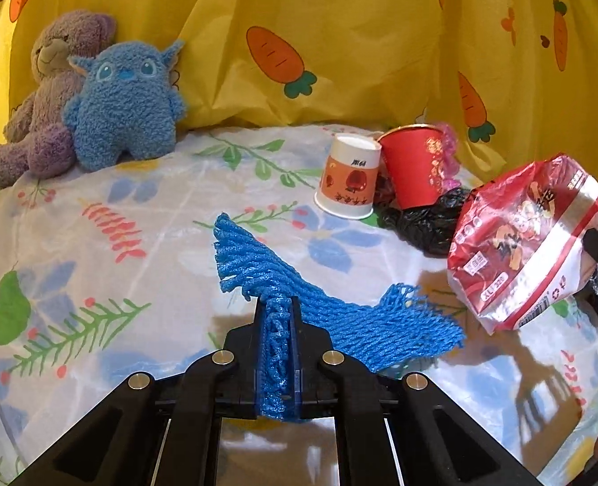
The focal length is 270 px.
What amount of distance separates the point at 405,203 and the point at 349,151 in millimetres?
78

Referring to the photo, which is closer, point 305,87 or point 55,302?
point 55,302

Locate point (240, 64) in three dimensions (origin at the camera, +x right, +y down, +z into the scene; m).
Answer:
(-0.094, -0.301, 0.378)

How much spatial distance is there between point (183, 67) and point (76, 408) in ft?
1.498

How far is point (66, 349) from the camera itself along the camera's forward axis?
0.391 feet

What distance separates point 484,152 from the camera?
1.514 ft

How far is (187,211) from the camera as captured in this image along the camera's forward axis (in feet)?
0.859

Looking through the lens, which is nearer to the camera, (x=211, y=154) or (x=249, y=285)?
(x=249, y=285)

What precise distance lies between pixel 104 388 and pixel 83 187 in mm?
272

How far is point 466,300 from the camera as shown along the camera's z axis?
0.472 feet

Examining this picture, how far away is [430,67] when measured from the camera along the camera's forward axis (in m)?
0.400

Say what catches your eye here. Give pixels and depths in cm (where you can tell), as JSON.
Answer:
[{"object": "yellow curtain", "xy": [325, 23], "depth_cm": 36.4}, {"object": "crumpled black bag", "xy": [427, 224], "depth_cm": 24.9}, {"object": "blue foam net", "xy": [343, 313]}, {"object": "flowered sheet", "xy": [103, 268], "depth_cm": 18.1}, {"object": "white paper cup", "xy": [349, 181], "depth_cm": 27.5}, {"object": "red cup", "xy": [414, 166], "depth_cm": 25.0}]

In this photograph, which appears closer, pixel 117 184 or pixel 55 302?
pixel 55 302

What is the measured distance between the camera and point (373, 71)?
401 mm

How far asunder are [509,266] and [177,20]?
21.30 inches

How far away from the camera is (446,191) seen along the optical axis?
0.822ft

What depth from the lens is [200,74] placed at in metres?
0.338

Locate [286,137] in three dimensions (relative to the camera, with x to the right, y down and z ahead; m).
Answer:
(-0.018, -0.172, 0.419)
